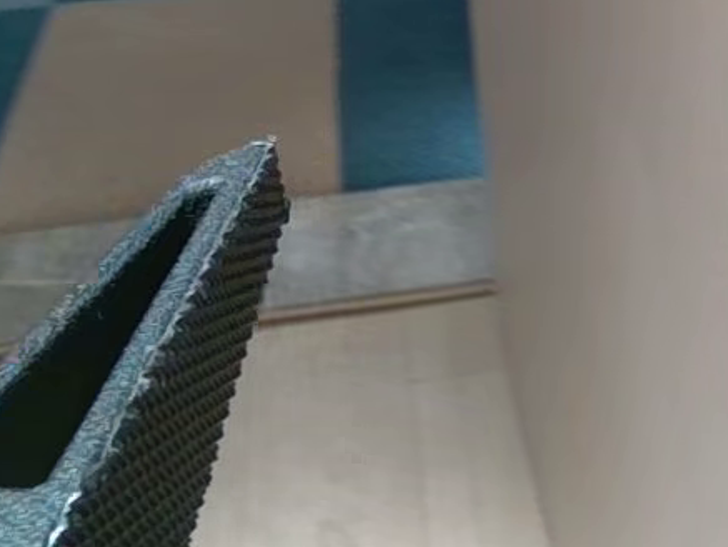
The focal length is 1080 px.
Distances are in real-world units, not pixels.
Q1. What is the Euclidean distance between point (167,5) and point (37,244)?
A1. 0.66 metres

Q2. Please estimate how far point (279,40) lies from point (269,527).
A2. Approximately 1.02 metres.

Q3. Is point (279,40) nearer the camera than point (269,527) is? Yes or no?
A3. No.

